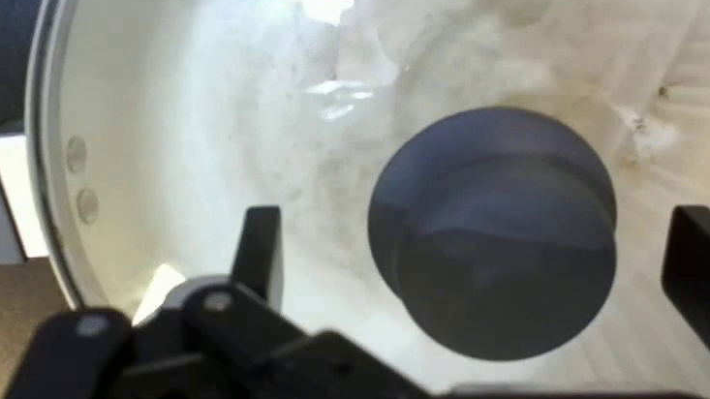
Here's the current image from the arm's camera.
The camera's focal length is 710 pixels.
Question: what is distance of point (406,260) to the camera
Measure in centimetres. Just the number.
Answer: 17.2

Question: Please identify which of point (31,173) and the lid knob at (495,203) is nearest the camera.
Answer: lid knob at (495,203)

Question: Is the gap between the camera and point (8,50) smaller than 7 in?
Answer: No

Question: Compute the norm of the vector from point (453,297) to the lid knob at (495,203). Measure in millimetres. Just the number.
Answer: 25

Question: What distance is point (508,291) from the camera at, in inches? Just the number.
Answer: 6.8

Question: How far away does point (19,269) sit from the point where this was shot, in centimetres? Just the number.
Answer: 32.1

